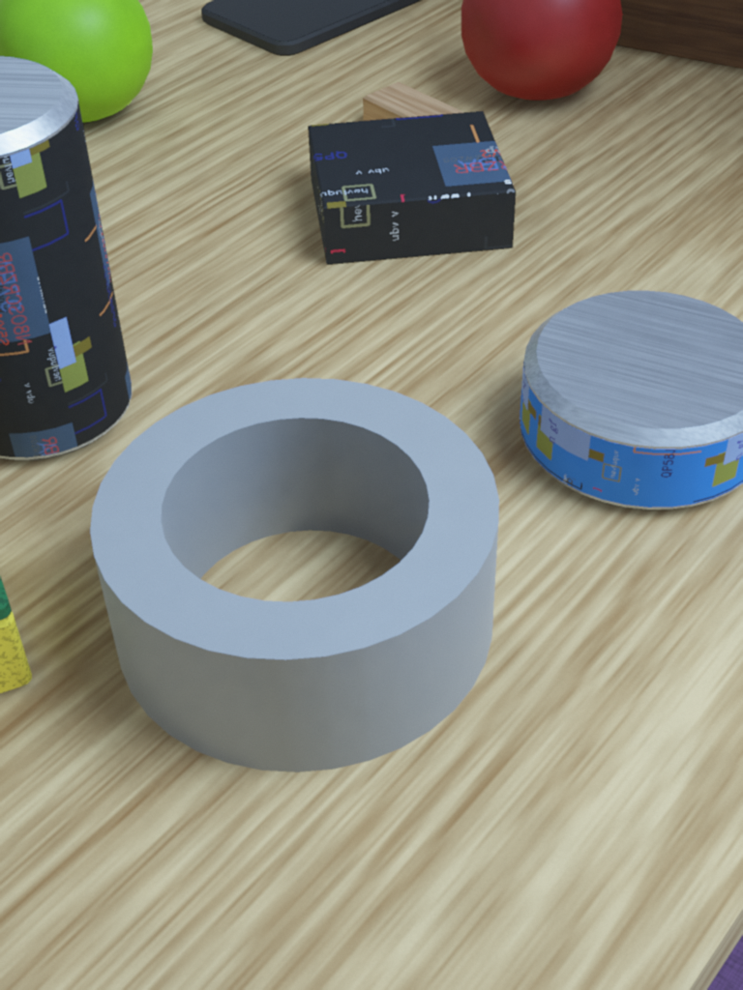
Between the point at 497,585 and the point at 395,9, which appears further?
the point at 395,9

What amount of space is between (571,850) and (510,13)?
0.410 meters

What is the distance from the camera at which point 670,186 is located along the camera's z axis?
0.591 meters

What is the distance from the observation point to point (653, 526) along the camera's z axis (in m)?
0.432

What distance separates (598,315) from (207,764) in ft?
0.680

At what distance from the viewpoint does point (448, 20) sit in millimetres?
728

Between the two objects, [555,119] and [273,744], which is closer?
[273,744]

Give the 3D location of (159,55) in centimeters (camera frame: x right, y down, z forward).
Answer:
(-11.3, -23.5, 70.4)

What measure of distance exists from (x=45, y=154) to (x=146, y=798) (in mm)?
191

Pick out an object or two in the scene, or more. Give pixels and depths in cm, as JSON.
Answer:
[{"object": "box", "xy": [410, 188], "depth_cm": 54.0}]

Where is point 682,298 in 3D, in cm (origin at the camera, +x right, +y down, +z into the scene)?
(11.0, -7.0, 46.6)

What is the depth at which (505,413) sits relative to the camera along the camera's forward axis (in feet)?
1.563

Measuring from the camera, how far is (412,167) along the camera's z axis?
0.553 meters

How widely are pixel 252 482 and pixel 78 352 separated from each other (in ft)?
0.257

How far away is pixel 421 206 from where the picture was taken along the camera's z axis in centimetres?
53.7

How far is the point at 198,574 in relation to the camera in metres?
0.417

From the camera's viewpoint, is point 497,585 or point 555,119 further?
point 555,119

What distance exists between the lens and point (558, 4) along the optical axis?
602 mm
